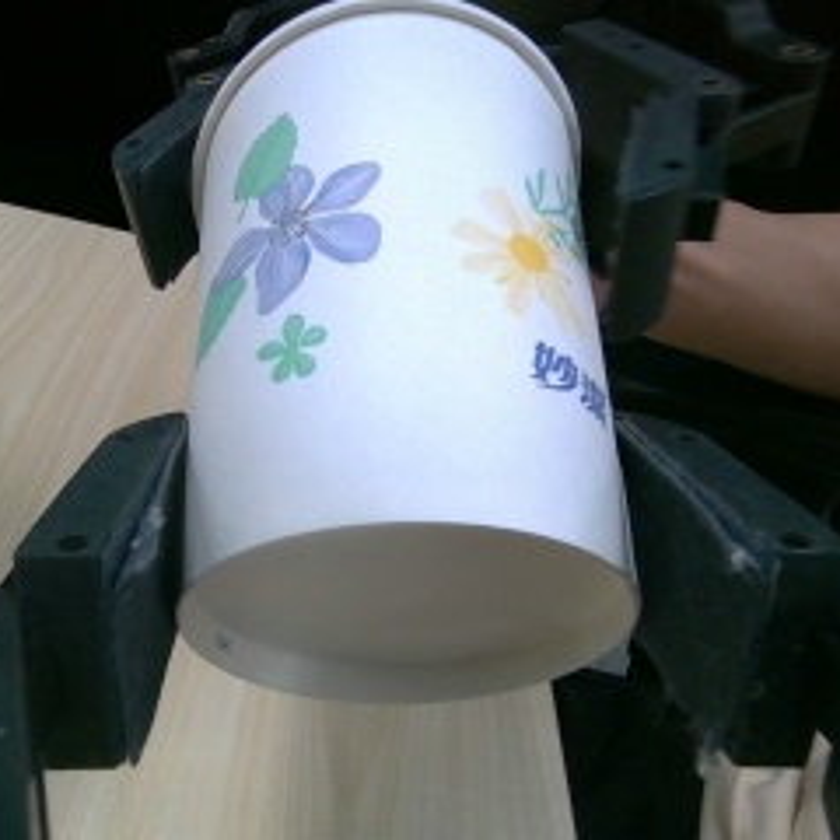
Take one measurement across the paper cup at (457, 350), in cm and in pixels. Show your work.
Actual size ≈ 4.4 cm
Edges: (201, 350), (600, 350)
Size in the image = 600 − 201 = 399 px
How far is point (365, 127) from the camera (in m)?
0.085
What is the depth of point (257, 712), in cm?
24.4
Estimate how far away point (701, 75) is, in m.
0.132
